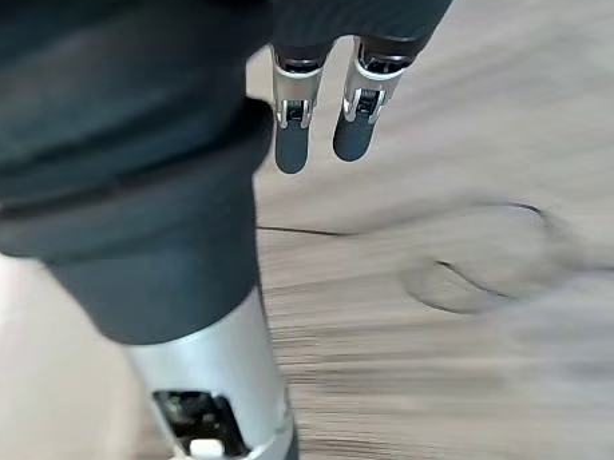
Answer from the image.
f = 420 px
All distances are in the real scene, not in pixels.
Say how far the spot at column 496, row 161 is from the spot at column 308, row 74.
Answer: 29.9 inches
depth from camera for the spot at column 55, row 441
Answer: 27.5 inches
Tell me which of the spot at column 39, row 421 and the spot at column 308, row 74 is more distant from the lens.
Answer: the spot at column 39, row 421
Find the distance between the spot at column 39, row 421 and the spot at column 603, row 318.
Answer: 36.0 inches
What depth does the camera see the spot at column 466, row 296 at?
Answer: 29.2 inches
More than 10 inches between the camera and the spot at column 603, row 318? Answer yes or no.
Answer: yes
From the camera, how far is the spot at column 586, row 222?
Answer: 28.0 inches
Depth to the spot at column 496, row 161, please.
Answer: 32.1 inches
